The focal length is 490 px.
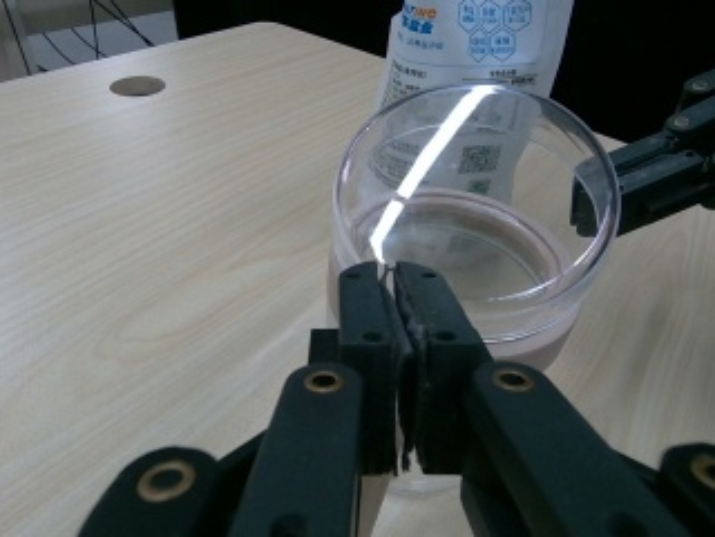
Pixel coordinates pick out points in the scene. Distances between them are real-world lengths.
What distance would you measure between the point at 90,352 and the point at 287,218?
0.141 m

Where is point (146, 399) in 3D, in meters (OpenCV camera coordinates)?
(-0.092, 0.057, 0.209)

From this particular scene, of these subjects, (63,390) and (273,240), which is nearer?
(63,390)

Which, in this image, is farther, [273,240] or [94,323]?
[273,240]

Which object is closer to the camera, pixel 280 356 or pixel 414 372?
pixel 414 372

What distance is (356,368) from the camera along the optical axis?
2.96 inches

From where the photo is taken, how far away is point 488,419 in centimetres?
6.4

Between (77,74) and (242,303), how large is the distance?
34.5 cm

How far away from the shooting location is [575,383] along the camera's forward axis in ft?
0.786

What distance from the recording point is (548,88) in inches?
9.21

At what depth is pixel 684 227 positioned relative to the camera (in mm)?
355

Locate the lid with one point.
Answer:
(479, 191)

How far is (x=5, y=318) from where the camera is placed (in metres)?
0.233

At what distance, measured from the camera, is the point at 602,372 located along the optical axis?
0.246m

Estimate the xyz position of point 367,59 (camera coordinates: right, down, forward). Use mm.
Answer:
(11, -240, 556)

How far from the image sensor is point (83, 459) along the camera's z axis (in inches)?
7.36

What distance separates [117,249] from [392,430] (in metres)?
0.251

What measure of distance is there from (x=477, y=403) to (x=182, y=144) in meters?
0.361
